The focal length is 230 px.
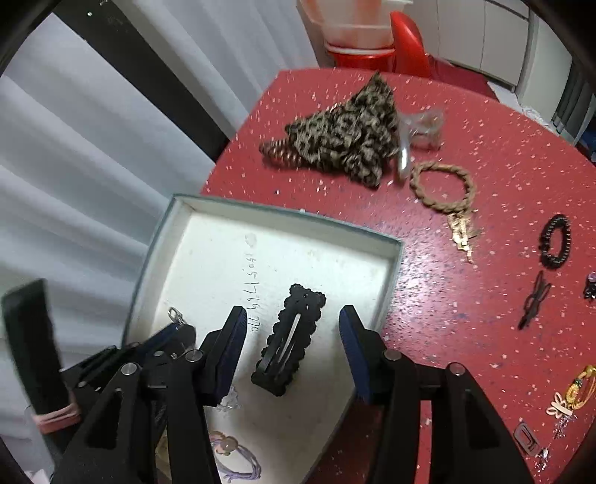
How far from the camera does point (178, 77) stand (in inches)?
12.86

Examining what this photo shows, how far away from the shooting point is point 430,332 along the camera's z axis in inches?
5.21

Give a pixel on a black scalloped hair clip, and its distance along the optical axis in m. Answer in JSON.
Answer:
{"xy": [289, 344], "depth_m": 0.154}

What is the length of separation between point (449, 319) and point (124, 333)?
294mm

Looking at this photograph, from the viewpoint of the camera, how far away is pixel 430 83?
19.0 centimetres

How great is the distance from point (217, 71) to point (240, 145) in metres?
0.281

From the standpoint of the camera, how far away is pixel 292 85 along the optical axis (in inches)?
10.18

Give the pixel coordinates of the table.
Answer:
(484, 335)

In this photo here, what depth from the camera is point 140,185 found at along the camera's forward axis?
0.304 metres

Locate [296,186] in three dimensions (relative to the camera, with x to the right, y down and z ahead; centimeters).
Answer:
(0.5, -6.2, 20.2)

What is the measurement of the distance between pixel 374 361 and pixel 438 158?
0.609 ft

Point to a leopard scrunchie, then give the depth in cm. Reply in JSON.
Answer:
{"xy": [346, 138], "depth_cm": 16.0}

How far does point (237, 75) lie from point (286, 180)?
40.4cm

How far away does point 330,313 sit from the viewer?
15.7 cm

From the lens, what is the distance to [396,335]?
14.1 cm

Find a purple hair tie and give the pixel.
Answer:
(234, 460)

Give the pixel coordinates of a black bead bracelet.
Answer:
[555, 241]

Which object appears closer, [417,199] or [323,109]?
[417,199]

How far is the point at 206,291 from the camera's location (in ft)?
0.646

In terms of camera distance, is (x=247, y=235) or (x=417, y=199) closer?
(x=417, y=199)

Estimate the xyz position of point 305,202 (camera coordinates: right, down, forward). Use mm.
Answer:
(12, -45, 194)

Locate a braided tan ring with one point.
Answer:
(443,185)

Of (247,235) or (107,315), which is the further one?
(107,315)
